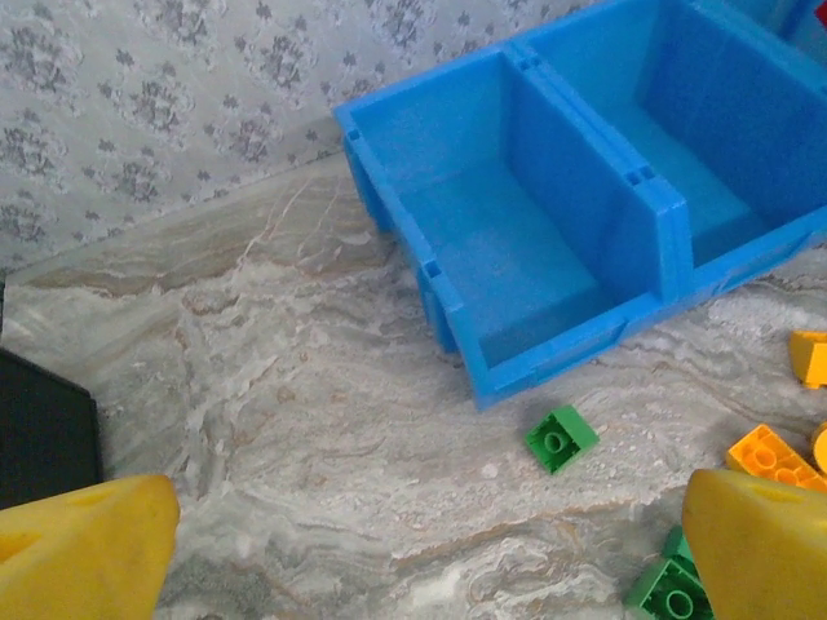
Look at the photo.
| the green lego at <564, 435> width, estimated | 4.0 cm. |
| the blue bin at <582, 180> depth (from camera) | 36.8 cm. |
| the blue bin at <582, 180> distance from the green lego at <564, 435> | 18.3 cm. |
